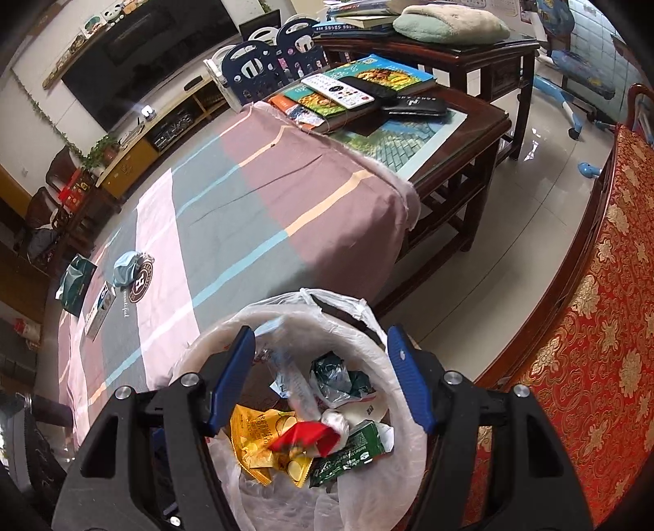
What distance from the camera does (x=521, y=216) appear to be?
0.646 metres

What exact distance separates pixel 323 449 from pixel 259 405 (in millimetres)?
123

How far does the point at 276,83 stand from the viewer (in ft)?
4.203

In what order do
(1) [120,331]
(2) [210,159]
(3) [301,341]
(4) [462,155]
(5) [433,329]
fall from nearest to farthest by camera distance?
(3) [301,341] → (4) [462,155] → (1) [120,331] → (2) [210,159] → (5) [433,329]

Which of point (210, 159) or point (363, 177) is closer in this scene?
point (363, 177)

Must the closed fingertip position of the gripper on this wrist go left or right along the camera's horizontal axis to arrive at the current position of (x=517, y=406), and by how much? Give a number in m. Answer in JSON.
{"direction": "right", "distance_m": 0.063}

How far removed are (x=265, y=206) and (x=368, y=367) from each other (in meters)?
0.239

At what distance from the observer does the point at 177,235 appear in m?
0.378

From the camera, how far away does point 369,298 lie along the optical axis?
32.6 centimetres

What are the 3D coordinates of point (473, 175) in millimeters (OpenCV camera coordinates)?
(316, -190, 437)

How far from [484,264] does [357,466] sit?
2.102ft

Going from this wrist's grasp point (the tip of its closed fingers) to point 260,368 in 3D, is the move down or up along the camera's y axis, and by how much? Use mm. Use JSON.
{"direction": "down", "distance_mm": 91}

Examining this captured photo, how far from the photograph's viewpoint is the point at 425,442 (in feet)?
0.478

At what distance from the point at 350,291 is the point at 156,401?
25.3 centimetres

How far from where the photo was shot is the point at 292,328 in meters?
0.245

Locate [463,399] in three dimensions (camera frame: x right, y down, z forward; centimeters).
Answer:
(4.4, 4.3, 6.3)

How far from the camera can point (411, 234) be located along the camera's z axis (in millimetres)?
401

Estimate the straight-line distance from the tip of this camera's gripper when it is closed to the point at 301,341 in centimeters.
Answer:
13.9

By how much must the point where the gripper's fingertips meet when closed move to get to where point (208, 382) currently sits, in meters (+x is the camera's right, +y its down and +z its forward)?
(-0.042, 0.005, -0.053)

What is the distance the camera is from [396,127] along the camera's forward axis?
1.097 feet

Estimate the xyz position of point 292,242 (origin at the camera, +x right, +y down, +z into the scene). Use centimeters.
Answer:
(-3.5, -2.6, 28.3)

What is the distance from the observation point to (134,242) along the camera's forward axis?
43.9 cm

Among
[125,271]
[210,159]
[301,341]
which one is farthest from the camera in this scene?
[210,159]

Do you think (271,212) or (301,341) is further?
(271,212)

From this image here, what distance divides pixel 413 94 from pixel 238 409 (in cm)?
56.7

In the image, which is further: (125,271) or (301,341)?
(125,271)

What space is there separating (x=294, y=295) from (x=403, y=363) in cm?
17.5
